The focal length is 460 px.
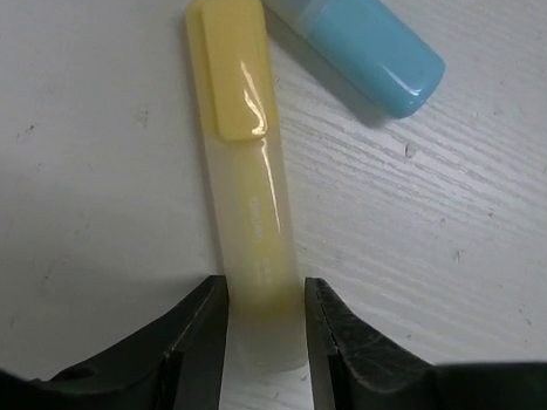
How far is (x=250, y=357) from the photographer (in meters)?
0.149

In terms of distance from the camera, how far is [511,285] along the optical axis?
0.164 m

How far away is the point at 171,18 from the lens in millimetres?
149

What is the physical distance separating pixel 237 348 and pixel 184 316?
0.053 meters

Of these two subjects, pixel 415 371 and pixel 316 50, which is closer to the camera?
pixel 415 371

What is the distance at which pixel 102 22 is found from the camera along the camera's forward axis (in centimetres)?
14.6

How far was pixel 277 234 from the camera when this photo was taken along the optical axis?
14.5 centimetres

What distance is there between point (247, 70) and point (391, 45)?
0.044 meters

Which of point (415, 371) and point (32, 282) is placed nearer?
point (415, 371)

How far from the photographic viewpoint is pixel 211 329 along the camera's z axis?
0.114 meters

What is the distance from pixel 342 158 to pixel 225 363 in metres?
0.080

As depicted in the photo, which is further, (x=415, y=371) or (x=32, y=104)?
(x=32, y=104)

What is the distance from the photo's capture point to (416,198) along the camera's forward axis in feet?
0.522

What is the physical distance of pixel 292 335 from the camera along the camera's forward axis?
0.149m

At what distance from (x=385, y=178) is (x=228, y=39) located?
6.8cm

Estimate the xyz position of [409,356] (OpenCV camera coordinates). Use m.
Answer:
(0.025, 0.027, 0.080)

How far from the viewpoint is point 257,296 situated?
144 mm

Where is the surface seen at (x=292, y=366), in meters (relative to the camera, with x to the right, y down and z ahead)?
(0.006, 0.054, 0.151)

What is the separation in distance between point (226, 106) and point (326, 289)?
61 millimetres

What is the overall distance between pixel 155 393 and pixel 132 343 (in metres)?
0.025

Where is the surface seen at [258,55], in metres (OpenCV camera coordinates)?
(-0.004, -0.044, 0.139)
